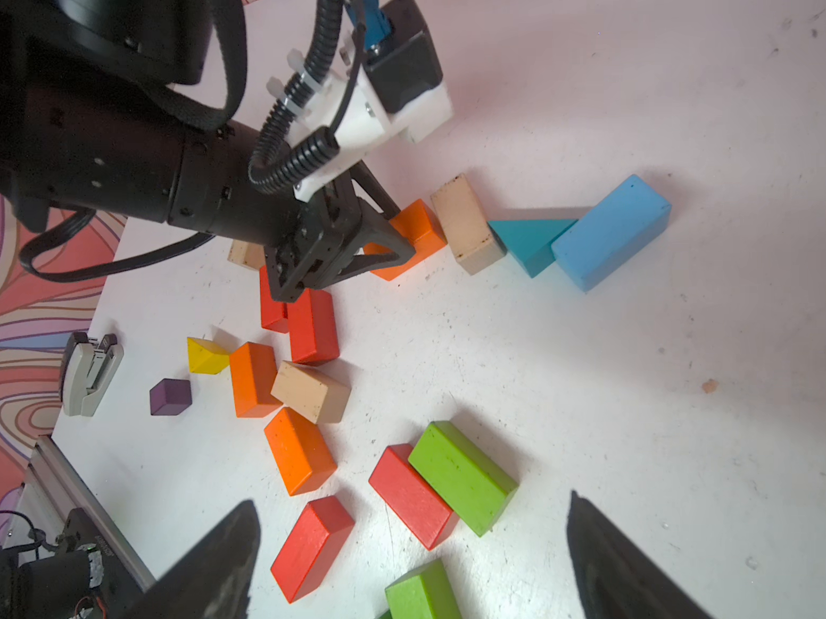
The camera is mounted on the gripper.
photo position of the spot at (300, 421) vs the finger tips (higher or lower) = higher
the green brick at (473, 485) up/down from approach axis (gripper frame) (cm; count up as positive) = -9.3
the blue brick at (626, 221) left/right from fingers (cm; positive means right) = +11.6
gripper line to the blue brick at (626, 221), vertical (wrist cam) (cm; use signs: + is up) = +4.2
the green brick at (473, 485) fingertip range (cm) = 13.1
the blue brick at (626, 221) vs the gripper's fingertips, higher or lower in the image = higher
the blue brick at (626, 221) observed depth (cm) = 20.1
